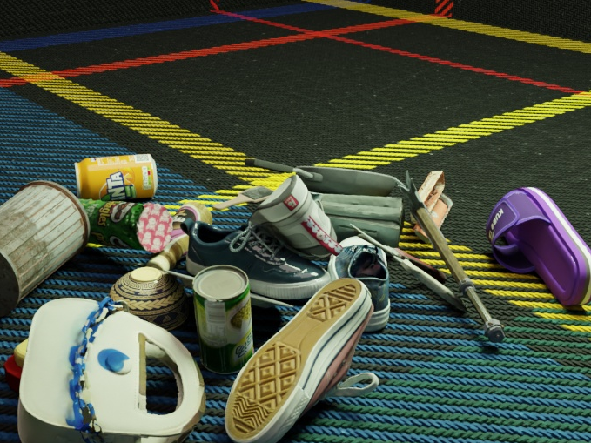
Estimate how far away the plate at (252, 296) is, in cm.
106.0
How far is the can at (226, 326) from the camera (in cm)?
95.6
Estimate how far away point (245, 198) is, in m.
1.448
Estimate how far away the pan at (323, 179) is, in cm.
134.0
